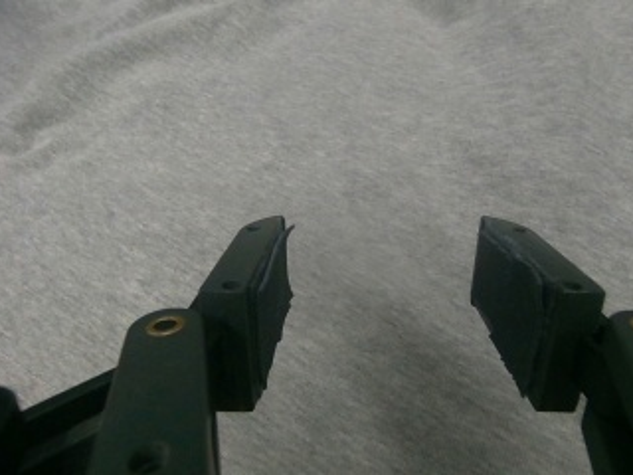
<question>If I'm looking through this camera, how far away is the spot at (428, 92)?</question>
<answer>7.2 inches</answer>
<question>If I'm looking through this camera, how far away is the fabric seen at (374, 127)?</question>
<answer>7.0 inches</answer>
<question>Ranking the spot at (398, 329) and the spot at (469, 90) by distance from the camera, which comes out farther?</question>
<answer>the spot at (469, 90)</answer>
